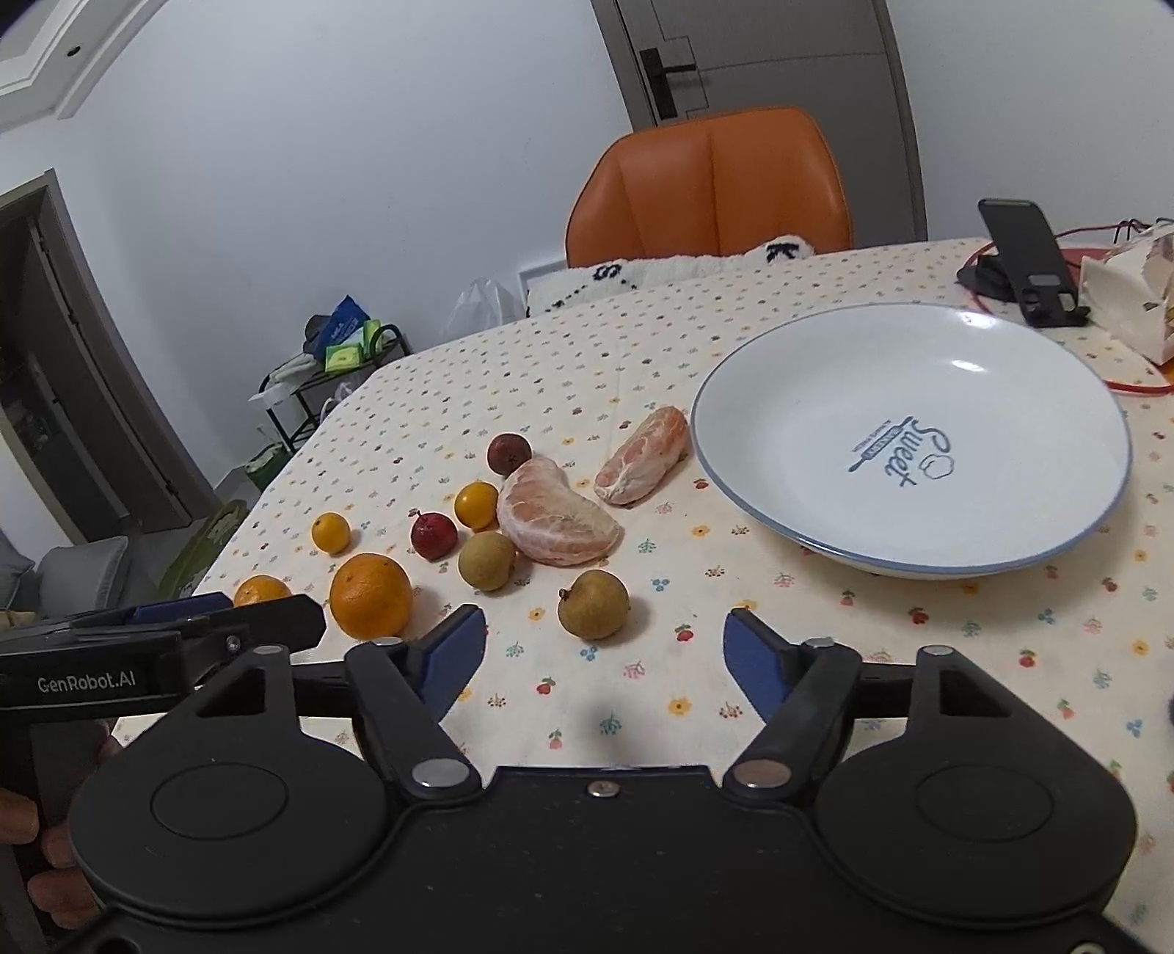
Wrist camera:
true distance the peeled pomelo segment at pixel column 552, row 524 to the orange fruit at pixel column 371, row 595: 9.1 centimetres
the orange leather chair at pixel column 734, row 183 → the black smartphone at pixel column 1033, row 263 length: 55.2 centimetres
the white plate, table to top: 3.6 centimetres
